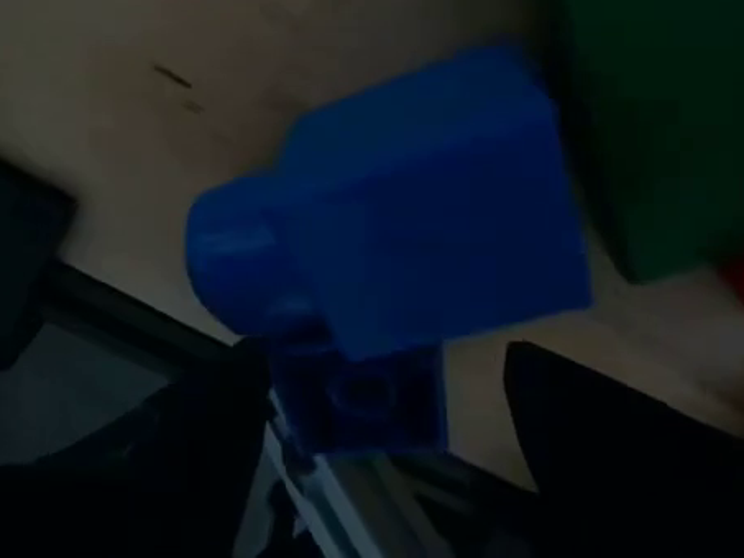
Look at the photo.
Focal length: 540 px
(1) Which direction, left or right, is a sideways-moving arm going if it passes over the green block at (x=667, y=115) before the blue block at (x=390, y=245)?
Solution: left
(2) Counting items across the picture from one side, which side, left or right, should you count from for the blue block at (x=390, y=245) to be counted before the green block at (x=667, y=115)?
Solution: left
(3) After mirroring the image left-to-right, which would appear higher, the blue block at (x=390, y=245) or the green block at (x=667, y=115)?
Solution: the green block
